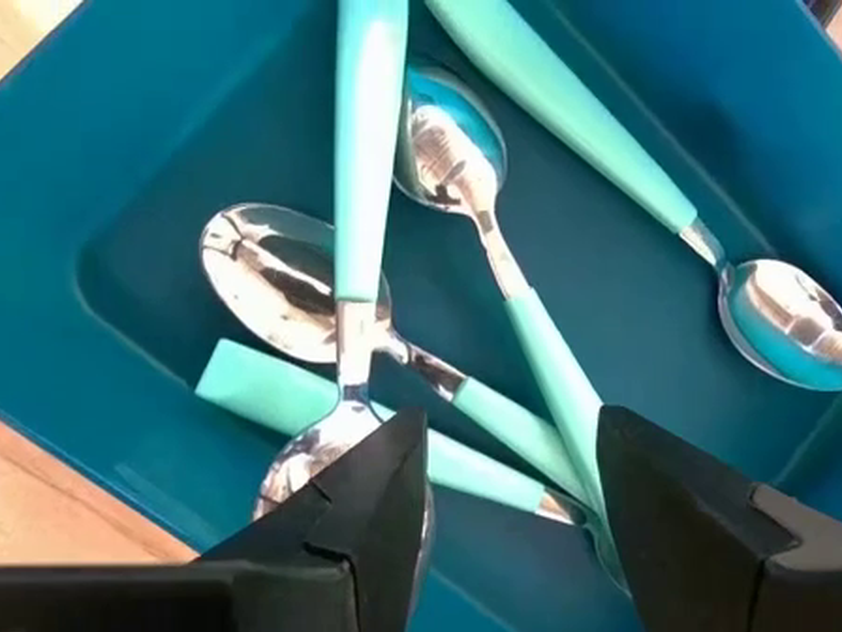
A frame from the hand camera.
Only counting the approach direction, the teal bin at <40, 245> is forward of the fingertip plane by 2.4 in.
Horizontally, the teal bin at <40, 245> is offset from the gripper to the left.
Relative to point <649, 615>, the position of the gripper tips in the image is higher.
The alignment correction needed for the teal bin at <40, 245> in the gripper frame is 4.8 in left and 0.9 in up.
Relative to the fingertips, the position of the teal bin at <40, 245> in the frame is higher.
